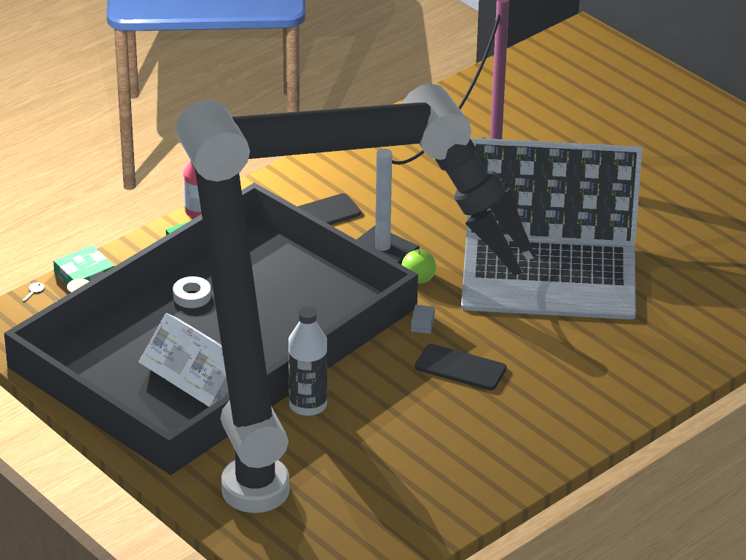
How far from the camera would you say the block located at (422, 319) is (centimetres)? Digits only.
438
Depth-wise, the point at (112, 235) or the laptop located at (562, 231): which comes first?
laptop located at (562, 231)
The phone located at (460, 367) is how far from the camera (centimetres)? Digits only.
430
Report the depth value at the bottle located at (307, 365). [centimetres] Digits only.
414
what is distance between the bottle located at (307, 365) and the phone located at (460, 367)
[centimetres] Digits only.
30
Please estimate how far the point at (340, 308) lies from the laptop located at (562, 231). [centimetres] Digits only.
45
